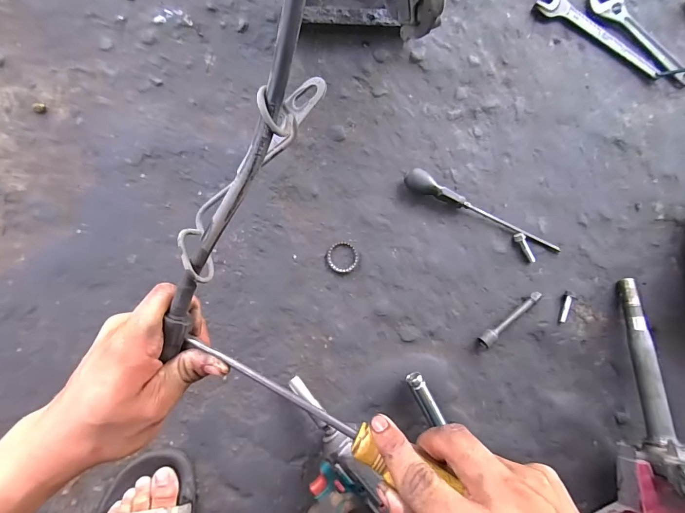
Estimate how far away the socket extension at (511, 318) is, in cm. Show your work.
Opposite edges: (480, 345), (541, 293)
Actual size ≈ 13.0 cm
Apparent size = √((541 - 480)² + (345 - 293)²) = 80 px
Focal length ≈ 350 px
Distance from the camera = focal length × actual size / apparent size = 350 × 13.0 / 80 = 56.9 cm
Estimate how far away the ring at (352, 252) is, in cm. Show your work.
Opposite edges: (324, 257), (359, 257)
Actual size ≈ 5.4 cm
Apparent size = 359 - 324 = 35 px
Distance from the camera = focal length × actual size / apparent size = 350 × 5.4 / 35 = 54.0 cm
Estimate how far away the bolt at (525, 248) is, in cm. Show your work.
Opposite edges: (515, 233), (535, 261)
Actual size ≈ 5.7 cm
Apparent size = √((535 - 515)² + (261 - 233)²) = 34 px
Distance from the camera = focal length × actual size / apparent size = 350 × 5.7 / 34 = 58.7 cm
